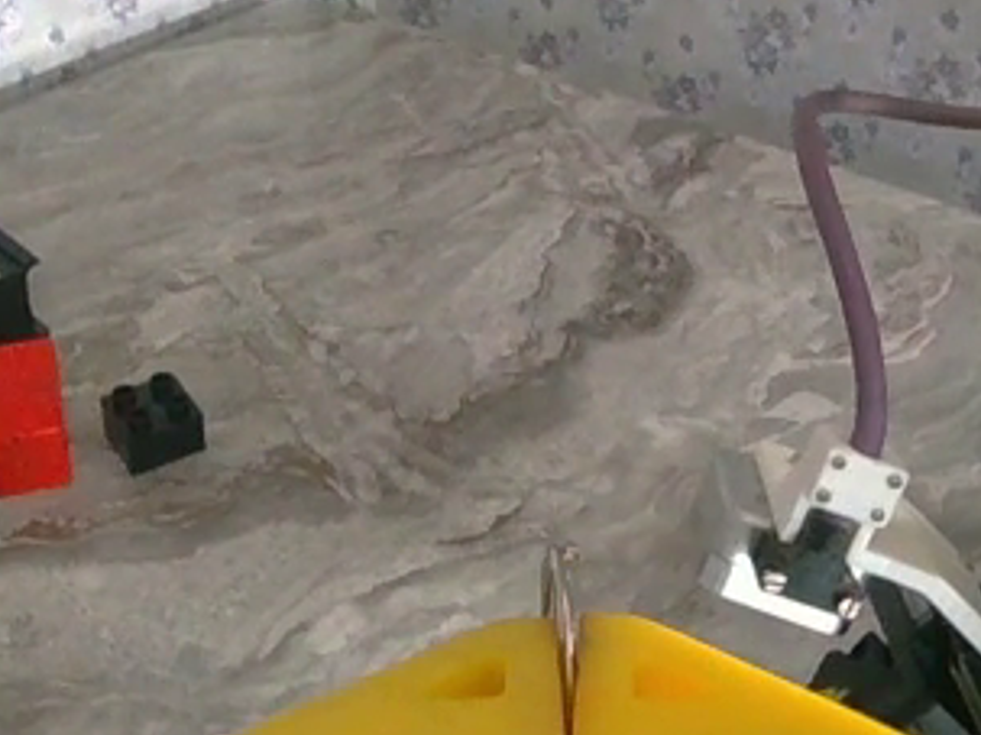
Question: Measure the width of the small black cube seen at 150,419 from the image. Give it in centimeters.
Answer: 3.5 cm

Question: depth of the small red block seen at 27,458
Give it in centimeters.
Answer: 48.4 cm

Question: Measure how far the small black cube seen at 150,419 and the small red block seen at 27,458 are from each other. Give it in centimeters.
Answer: 4.7 cm

